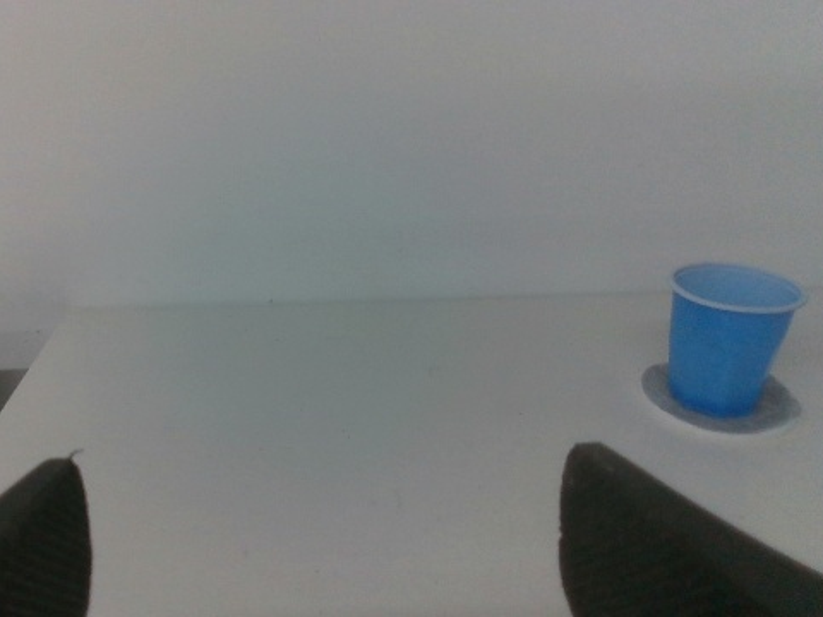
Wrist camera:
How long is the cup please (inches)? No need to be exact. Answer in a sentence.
My estimate is 4 inches.

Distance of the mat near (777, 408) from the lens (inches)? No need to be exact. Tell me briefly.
About 19 inches from the camera.

